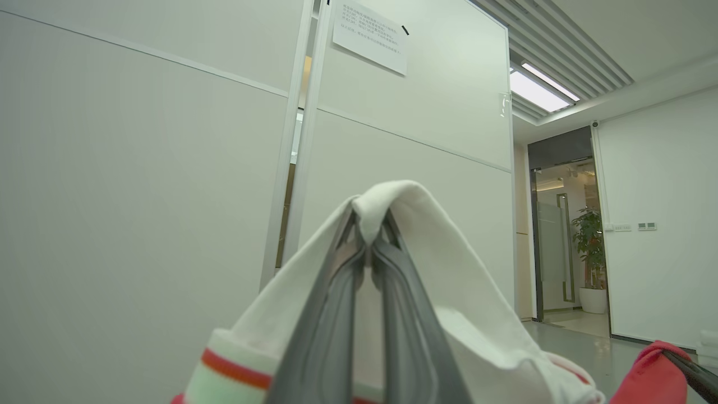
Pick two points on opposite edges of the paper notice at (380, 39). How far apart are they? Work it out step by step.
True size ≈ 29.0 cm
Endpoints: (333, 16), (406, 52)
Size in pixels = √((406 - 333)² + (52 - 16)²) = 81 px
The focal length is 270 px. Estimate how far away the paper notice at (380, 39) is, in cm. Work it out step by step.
Distance = focal length × true size / size in pixels = 270 × 29.0 / 81 = 96.7 cm
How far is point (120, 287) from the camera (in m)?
0.543
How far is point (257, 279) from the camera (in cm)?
67.6
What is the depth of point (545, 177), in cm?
375.2
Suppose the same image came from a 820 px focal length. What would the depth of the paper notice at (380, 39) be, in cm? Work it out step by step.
Distance = focal length × true size / size in pixels = 820 × 29.0 / 81 = 293.6 cm
